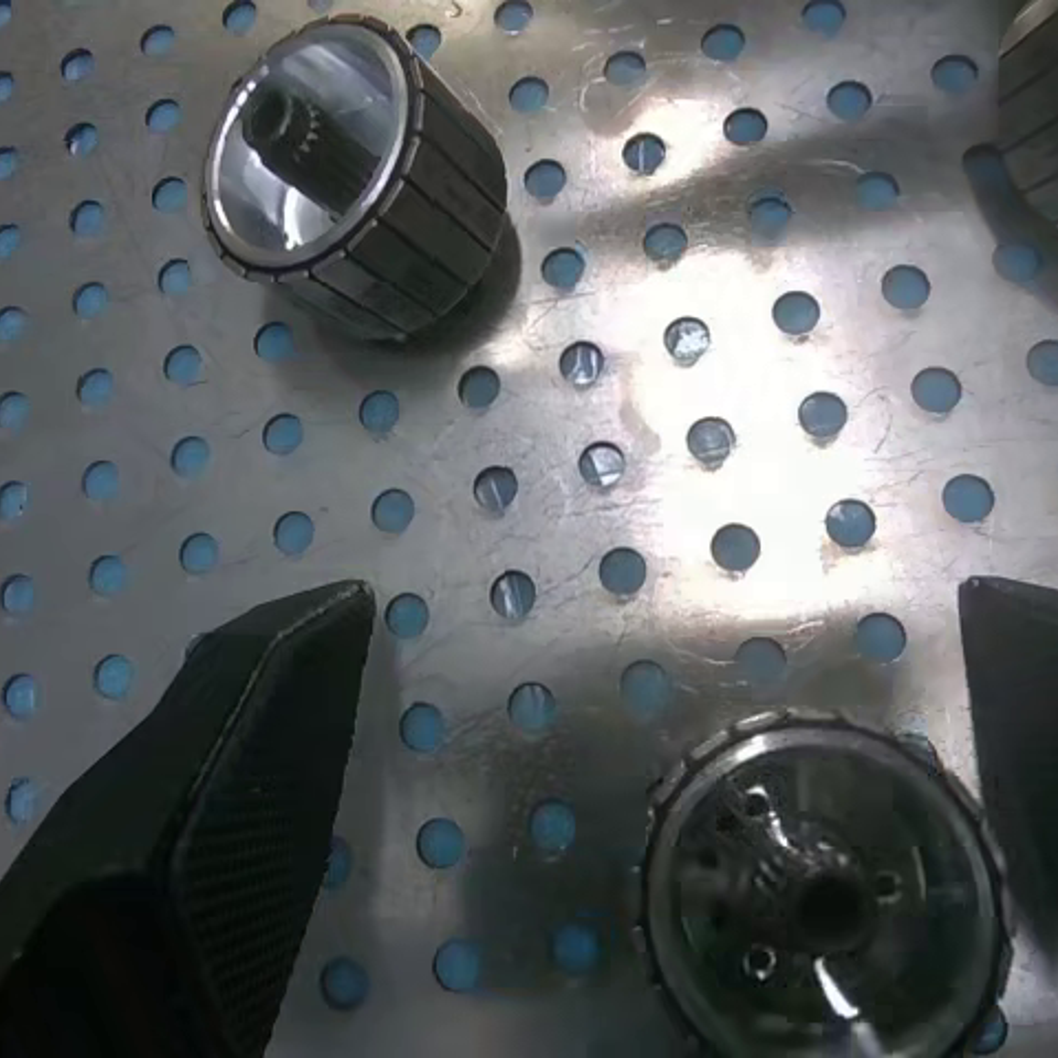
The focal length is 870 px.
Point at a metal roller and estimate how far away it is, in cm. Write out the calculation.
Position in the image: (351, 177)
Edge pixels: (241, 77), (461, 297)
Span in pixels = √((461 - 241)² + (297 - 77)²) = 311 px
True span ≈ 3.6 cm
Distance from the camera = focal length × true span / span in pixels = 870 × 3.6 / 311 = 10.1 cm
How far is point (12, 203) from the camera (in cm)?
13.6
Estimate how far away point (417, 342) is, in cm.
11.9
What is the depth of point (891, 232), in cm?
11.1
